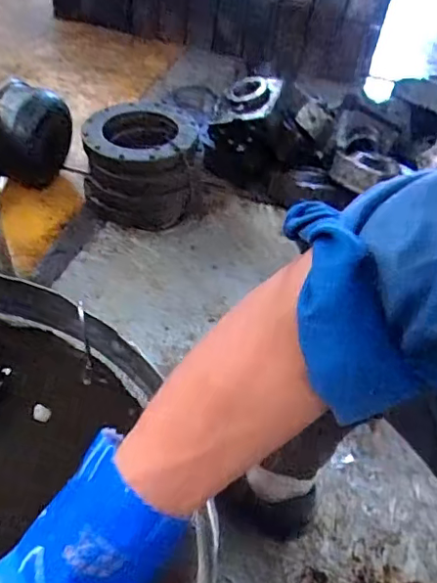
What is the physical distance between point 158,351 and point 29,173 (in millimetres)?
602

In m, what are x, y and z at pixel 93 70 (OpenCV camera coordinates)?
(-0.432, -0.756, 1.958)

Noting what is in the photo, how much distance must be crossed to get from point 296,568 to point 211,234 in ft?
2.51

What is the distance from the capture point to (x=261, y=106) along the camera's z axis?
1543 millimetres

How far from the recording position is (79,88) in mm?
1885

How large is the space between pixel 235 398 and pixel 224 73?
5.972 feet

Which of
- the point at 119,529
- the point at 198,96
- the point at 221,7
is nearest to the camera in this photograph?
the point at 119,529

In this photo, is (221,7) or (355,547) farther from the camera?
(221,7)

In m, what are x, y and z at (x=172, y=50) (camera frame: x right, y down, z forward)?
(-0.175, -0.900, 2.156)

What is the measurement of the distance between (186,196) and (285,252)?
0.867ft

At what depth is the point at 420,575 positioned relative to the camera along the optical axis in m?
0.82

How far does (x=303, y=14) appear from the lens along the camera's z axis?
252.1 cm

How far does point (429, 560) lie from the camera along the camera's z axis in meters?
0.84

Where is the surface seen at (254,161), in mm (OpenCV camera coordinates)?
(93, -336, 1498)

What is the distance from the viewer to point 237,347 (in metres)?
0.31

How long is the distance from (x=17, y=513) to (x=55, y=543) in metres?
0.14

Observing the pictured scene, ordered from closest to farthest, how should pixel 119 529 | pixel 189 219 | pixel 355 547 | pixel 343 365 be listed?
1. pixel 343 365
2. pixel 119 529
3. pixel 355 547
4. pixel 189 219

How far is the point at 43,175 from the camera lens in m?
1.37

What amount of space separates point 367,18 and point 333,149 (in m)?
1.17

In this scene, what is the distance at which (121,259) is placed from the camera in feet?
4.06

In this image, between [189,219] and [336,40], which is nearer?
[189,219]

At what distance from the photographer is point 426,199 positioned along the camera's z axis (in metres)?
0.28

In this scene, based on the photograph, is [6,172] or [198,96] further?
[198,96]
